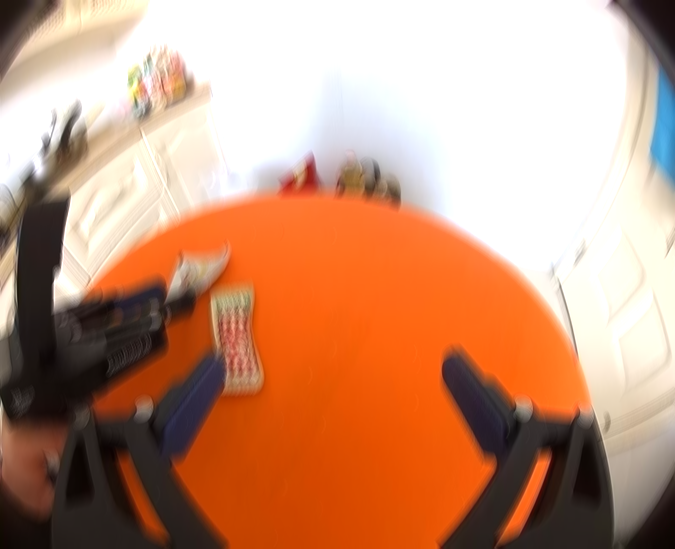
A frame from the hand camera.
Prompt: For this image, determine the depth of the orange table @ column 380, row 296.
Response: 0.205 metres

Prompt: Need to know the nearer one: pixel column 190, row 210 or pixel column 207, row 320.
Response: Pixel column 207, row 320

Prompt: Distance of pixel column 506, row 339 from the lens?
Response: 0.170 metres

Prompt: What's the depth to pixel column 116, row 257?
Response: 0.595 metres

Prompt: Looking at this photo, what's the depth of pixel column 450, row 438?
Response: 0.130 metres

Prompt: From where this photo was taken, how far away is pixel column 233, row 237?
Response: 0.262 metres

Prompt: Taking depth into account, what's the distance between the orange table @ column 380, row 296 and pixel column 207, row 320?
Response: 0.144 metres

